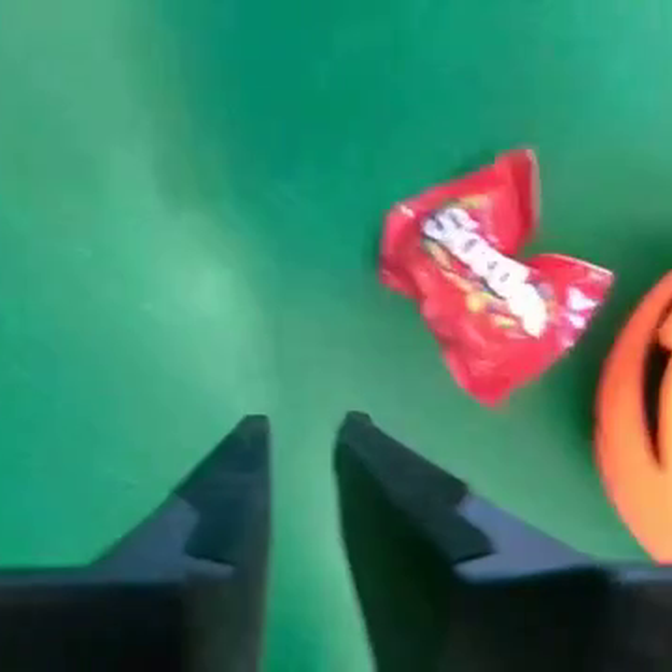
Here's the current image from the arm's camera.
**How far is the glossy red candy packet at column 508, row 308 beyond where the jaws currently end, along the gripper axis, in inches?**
3.8 in.

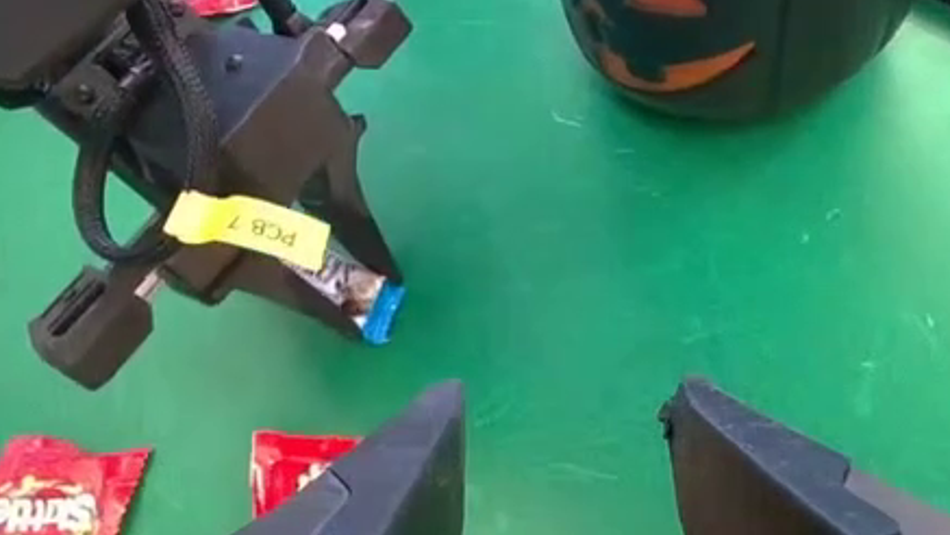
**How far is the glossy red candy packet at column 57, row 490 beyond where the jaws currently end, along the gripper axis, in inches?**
6.2 in.

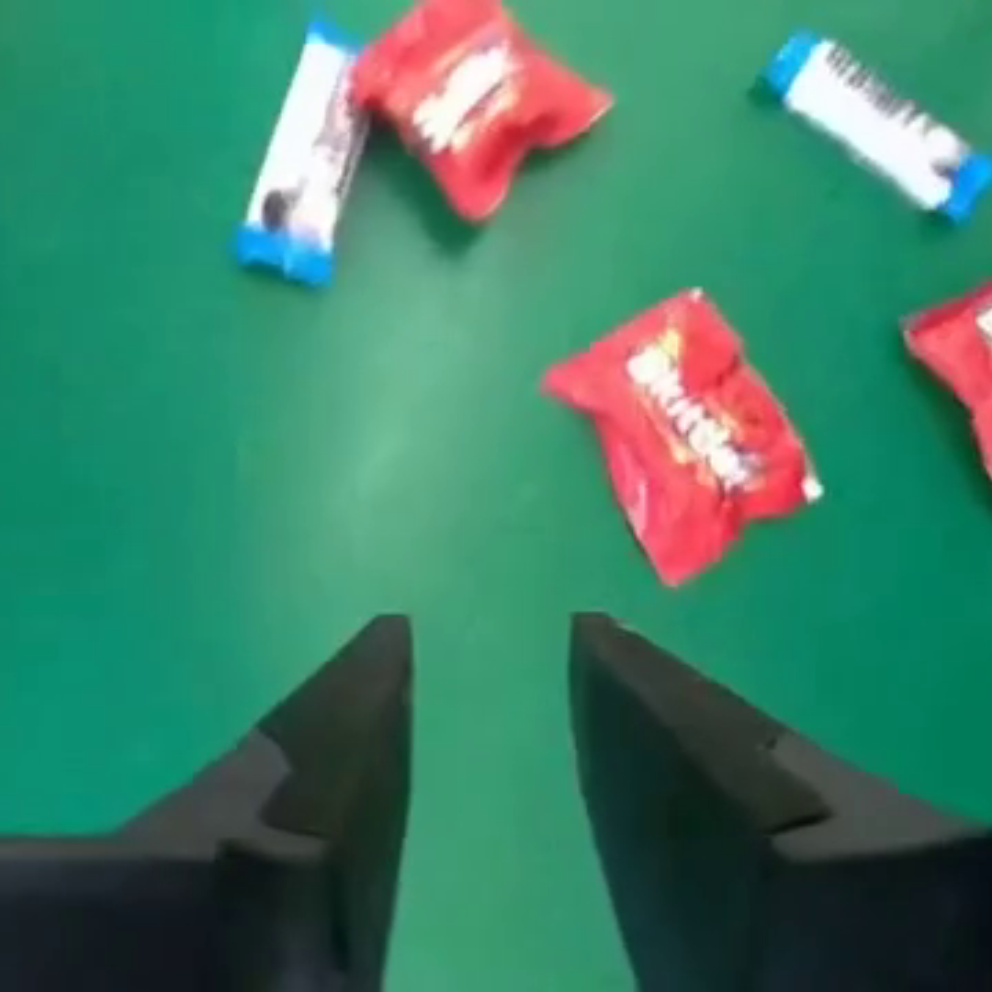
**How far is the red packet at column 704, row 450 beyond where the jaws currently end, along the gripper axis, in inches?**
7.4 in.

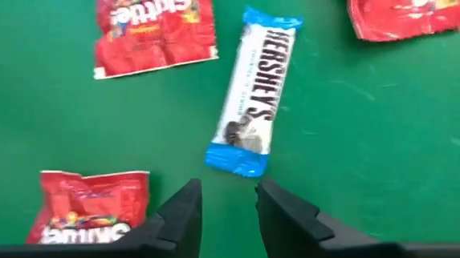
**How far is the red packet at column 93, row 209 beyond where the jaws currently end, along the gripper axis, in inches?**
1.2 in.

